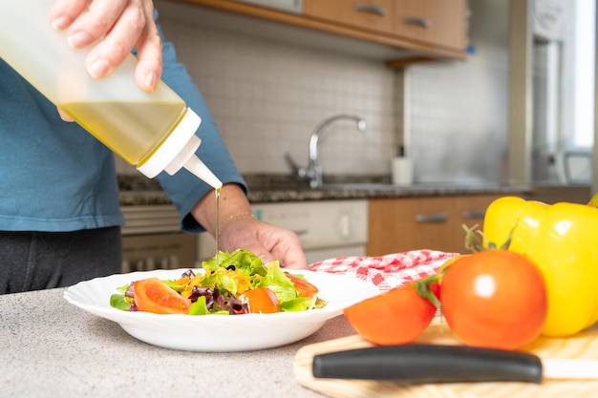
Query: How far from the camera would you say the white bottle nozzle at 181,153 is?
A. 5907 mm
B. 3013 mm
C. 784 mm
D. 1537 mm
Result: C
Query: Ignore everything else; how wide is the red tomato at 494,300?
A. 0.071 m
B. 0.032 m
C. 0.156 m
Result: A
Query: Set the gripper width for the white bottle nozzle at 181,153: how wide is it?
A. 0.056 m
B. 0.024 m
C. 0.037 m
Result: A
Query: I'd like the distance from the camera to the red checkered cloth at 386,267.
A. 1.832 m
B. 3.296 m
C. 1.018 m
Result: C
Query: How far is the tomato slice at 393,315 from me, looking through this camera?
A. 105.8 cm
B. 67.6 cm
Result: B
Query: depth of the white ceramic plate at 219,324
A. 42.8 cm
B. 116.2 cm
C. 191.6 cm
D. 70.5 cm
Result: D
